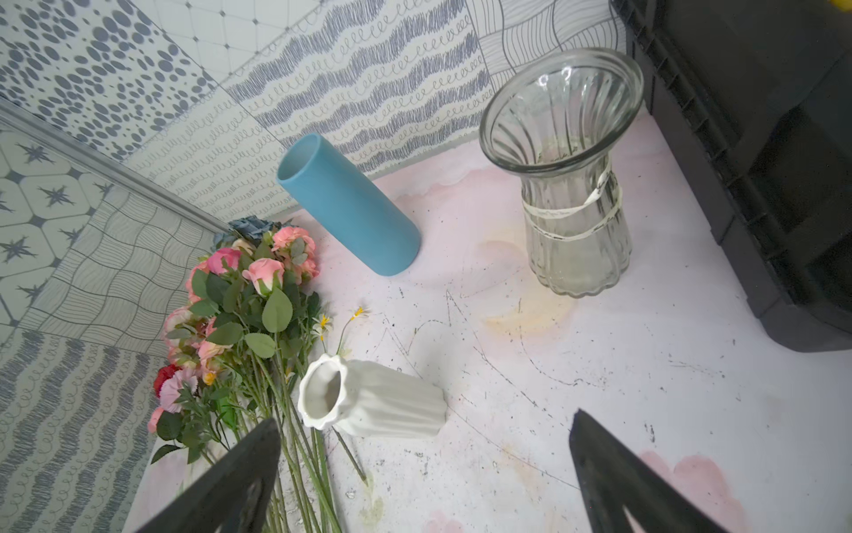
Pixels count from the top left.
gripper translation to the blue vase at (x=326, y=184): 0.112m to the left, 0.009m up, 0.278m forward.
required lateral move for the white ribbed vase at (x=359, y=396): Left.
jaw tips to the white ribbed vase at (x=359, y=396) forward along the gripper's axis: 0.102m.
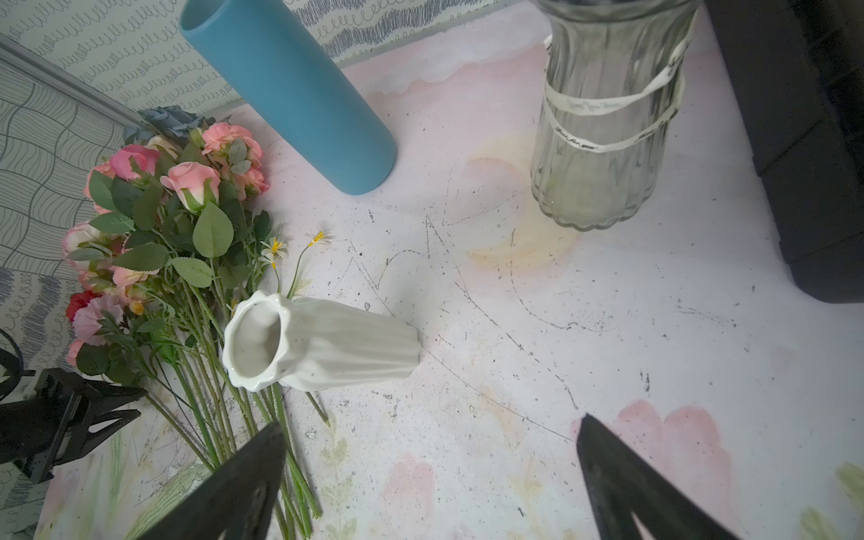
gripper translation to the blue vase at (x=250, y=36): 0.136m to the left, 0.129m up, 0.210m forward.
